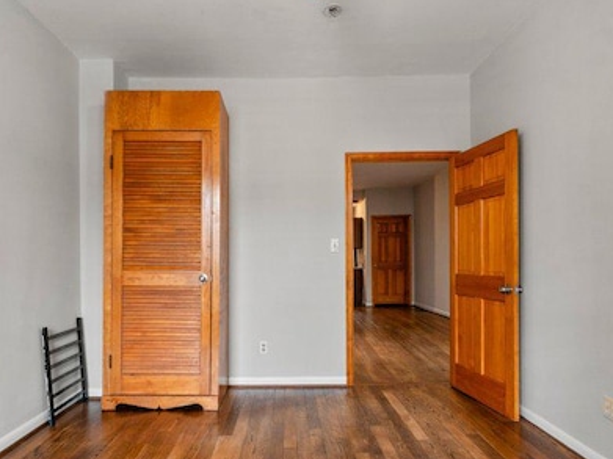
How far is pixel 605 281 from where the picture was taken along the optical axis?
2.30 meters

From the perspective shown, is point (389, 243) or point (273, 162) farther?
point (389, 243)

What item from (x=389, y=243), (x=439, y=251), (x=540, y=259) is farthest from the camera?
(x=389, y=243)

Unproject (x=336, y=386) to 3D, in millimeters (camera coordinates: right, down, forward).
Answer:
(245, 1323, 3688)

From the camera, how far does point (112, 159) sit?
3178 mm

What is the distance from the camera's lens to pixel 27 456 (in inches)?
90.4

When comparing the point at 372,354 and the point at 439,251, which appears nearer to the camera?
the point at 372,354

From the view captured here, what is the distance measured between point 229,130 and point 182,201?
3.15ft

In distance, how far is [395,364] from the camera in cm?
445

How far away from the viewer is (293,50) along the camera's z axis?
346cm

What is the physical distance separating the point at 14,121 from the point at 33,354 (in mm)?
1444

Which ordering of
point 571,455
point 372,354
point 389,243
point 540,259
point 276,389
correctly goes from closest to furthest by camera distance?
point 571,455 → point 540,259 → point 276,389 → point 372,354 → point 389,243

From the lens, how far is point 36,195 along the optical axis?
2.87 metres

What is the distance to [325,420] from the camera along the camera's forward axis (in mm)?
2887

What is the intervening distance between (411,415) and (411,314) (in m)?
5.61

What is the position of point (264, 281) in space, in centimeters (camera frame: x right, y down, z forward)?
(-37, 45, 379)

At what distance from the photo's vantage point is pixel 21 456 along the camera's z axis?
229 cm

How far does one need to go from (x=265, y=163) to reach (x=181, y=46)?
43.0 inches

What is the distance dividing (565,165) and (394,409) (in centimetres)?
189

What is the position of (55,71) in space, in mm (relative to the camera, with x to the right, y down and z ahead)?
(-1772, -1105, 3193)

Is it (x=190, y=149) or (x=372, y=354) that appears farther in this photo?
(x=372, y=354)

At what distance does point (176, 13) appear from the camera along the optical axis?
2.94m

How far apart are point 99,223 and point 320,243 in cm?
179
